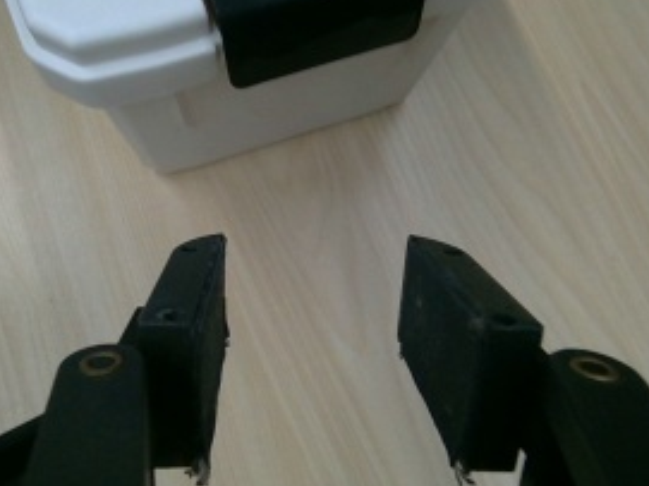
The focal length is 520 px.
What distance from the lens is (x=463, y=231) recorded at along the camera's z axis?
300 mm

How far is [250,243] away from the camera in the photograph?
0.28m

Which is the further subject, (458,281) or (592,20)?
(592,20)

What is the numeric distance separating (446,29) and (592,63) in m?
0.15

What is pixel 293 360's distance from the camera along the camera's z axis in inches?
10.74

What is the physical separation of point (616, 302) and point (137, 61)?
0.28m

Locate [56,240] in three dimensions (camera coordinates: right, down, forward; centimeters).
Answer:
(-14.5, -0.1, 26.6)

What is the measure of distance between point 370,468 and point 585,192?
0.643ft

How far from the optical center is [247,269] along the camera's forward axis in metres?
0.28

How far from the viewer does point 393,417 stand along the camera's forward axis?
275 millimetres

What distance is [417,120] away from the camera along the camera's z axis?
0.31 meters

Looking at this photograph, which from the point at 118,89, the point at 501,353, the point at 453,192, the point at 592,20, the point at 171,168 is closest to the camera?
the point at 501,353

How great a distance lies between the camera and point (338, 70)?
22.5 centimetres

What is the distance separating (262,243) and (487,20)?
0.640ft

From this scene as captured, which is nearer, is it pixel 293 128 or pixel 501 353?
pixel 501 353

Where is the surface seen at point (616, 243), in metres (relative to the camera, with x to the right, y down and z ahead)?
(0.163, 0.000, 0.313)

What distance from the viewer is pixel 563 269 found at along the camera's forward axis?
1.001 feet

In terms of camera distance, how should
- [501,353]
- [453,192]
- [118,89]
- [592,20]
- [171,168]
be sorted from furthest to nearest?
[592,20] → [453,192] → [171,168] → [118,89] → [501,353]

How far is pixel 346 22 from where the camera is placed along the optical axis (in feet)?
0.53

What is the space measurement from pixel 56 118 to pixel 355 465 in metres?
0.25

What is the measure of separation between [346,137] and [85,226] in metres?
0.15

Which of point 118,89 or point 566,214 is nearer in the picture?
point 118,89

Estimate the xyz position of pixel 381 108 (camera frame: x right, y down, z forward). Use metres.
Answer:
(0.032, -0.077, 0.302)
